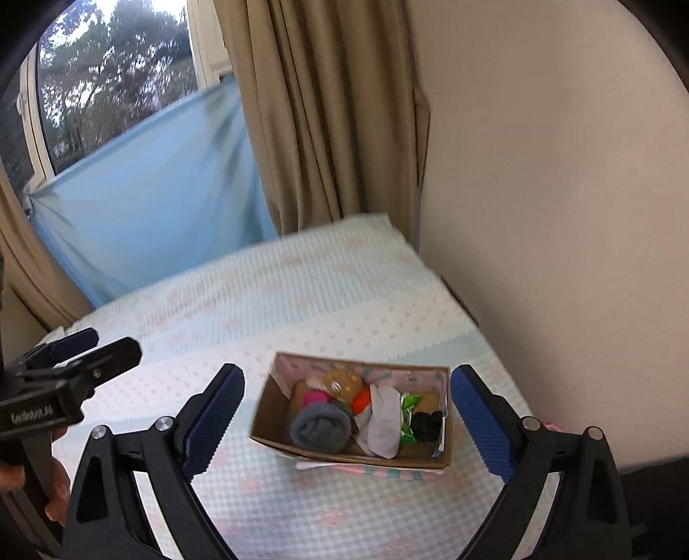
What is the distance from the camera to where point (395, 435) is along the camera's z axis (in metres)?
0.371

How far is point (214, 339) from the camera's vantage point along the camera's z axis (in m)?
0.635

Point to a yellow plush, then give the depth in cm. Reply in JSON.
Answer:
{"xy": [342, 381], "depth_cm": 43.3}

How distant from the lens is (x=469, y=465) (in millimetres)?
348

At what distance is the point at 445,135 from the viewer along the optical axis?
66.7cm

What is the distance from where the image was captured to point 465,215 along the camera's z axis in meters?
0.714

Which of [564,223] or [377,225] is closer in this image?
[564,223]

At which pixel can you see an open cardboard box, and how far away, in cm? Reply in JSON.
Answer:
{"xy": [269, 420], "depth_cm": 42.2}

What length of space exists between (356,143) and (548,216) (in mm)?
693

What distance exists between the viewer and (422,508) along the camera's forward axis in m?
0.313

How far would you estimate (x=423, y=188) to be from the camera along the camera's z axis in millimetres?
903

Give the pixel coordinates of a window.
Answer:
(116, 73)

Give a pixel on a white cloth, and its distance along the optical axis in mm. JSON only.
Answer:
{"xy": [385, 420], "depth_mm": 394}

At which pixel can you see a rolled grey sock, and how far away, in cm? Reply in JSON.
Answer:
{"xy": [321, 426], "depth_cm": 36.1}

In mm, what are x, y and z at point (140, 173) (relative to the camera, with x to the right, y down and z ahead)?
(-804, -482, 735)

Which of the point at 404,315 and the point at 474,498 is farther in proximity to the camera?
the point at 404,315

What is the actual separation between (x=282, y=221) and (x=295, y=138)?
0.301 metres

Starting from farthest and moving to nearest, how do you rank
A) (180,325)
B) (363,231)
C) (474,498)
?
(363,231)
(180,325)
(474,498)

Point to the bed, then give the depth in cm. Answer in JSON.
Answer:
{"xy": [280, 293], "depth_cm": 71.6}

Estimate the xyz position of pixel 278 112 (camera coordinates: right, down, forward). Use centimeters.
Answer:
(-18.9, -53.9, 63.1)

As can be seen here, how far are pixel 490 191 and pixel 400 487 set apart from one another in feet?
2.300

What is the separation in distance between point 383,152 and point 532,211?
578 mm

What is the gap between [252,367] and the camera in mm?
567
